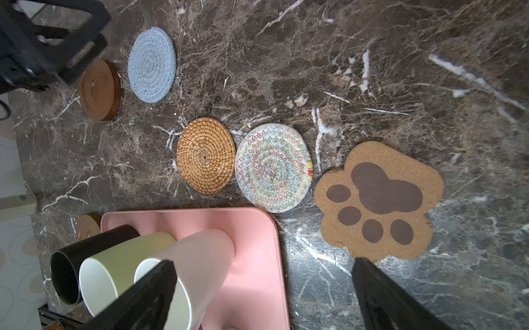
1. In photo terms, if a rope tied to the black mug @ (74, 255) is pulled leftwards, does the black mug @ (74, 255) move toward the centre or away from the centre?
away from the centre
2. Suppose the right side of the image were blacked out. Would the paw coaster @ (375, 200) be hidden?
yes
